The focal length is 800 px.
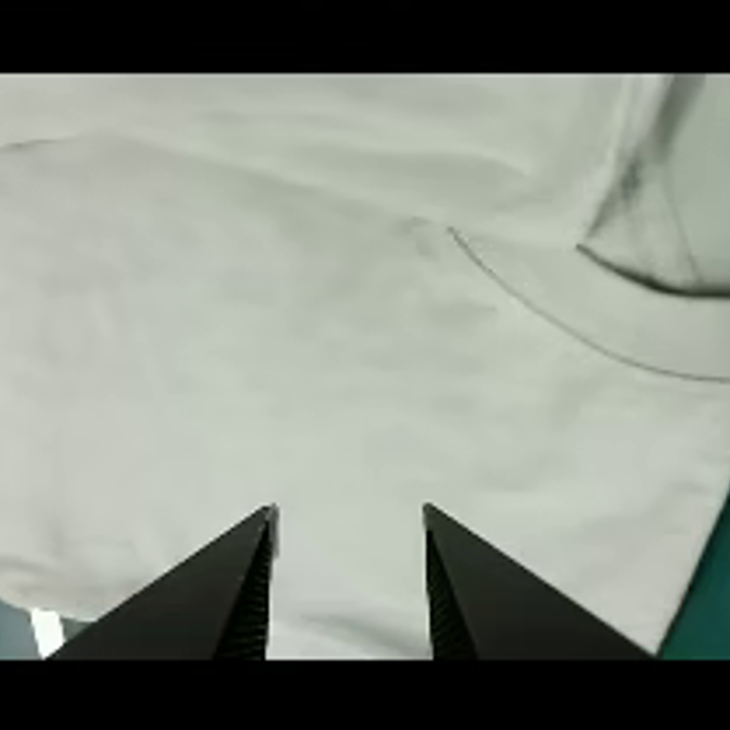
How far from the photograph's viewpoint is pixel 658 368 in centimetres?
25.7

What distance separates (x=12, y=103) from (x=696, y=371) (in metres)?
0.262

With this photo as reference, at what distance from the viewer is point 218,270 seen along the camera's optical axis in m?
0.303

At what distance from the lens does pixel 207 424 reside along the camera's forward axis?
0.335m

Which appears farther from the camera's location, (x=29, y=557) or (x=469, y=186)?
(x=29, y=557)

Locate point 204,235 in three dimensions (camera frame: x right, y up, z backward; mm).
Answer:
(-60, 48, -298)

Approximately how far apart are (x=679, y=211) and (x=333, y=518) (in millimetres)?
174

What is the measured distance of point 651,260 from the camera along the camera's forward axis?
0.801 ft

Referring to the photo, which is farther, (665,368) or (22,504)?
(22,504)

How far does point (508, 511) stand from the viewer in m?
0.297

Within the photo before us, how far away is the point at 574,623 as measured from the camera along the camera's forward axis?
111 mm

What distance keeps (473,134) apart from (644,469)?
0.122 metres

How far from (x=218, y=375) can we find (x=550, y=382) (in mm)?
132

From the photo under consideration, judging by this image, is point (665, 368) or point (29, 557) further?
point (29, 557)

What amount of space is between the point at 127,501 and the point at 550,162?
0.802ft

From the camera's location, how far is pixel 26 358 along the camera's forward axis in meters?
0.361

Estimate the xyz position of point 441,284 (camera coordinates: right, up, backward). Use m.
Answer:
(0.025, 0.027, -0.270)

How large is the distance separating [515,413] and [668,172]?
91 mm

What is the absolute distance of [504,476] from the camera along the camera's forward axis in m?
0.292

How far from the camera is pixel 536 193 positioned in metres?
0.248

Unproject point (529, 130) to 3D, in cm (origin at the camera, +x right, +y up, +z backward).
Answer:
(4.7, 6.8, -24.1)
